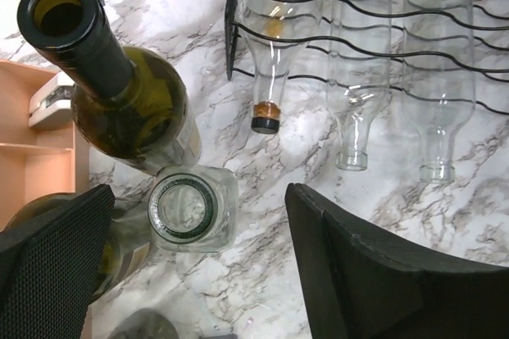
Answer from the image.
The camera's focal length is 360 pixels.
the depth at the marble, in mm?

385

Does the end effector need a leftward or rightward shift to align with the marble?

right

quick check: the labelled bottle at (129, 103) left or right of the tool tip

left

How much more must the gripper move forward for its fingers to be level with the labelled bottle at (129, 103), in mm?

65

